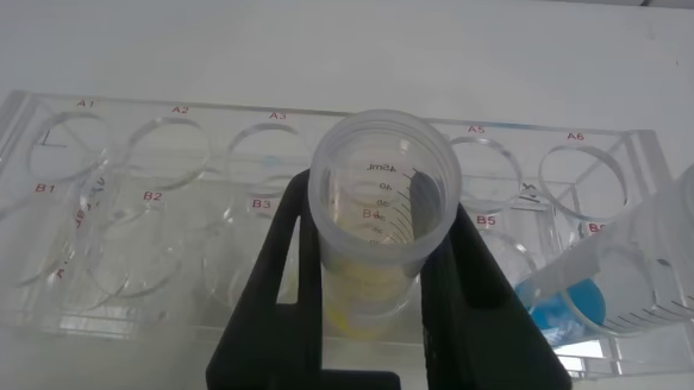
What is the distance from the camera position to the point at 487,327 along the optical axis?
75mm

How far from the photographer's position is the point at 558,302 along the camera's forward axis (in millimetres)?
133

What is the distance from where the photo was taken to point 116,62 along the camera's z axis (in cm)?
24.8

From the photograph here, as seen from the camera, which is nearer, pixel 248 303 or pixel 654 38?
pixel 248 303

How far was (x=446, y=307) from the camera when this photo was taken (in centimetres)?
8.2

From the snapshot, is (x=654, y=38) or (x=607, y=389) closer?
(x=607, y=389)

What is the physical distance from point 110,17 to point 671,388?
386mm

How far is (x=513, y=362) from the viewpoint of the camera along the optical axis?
0.225ft

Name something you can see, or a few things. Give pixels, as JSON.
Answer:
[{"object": "clear many-holed plastic rack", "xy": [41, 209]}, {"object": "clear yellow-tipped test tube", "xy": [377, 227]}]

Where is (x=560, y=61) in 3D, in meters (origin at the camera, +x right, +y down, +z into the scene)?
(0.142, -0.089, 0.262)

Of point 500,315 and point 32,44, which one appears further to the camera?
point 32,44

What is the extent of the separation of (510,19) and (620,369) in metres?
0.23

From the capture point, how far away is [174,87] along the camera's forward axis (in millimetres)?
240

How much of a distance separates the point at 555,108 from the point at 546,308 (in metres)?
0.15

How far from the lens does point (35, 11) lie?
27.0cm

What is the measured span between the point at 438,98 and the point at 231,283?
16.4cm

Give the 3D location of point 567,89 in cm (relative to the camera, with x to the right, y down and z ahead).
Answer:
(14.0, -6.7, 25.0)

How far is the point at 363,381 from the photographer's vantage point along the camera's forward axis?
6.5 cm
